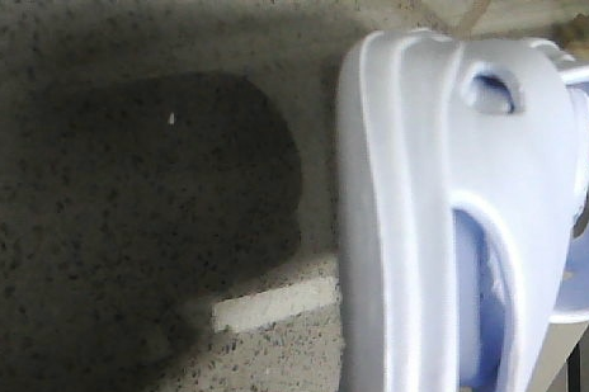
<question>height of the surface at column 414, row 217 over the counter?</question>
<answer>11 centimeters</answer>
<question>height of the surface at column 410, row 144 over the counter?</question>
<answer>11 centimeters</answer>
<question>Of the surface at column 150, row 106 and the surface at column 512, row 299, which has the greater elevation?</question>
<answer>The surface at column 512, row 299</answer>
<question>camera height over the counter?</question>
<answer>14 centimeters</answer>
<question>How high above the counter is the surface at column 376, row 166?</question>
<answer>11 centimeters</answer>
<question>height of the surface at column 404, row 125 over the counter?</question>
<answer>11 centimeters</answer>
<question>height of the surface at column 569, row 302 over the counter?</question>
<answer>11 centimeters</answer>
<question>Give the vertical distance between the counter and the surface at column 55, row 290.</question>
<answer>0 centimeters</answer>
